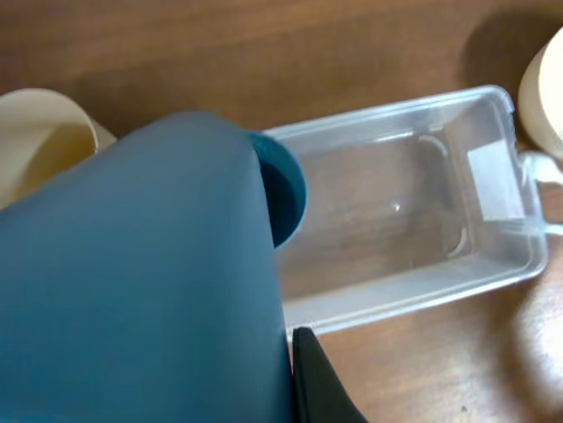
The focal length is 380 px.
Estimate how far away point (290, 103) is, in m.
0.447
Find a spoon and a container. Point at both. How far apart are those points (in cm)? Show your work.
Spoon: pixel (543, 168), depth ~ 45.9 cm
Container: pixel (402, 246), depth ~ 44.7 cm
Offset across the image ~ 19.9 cm
Depth offset = 45.9 - 44.7 = 1.2 cm
Distance = sqrt(offset across the image**2 + depth offset**2) = sqrt(19.9**2 + 1.2**2) = 19.9 cm
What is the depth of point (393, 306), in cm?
35.1
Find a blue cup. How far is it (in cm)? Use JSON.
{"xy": [287, 169], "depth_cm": 28.0}
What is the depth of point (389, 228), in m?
0.447
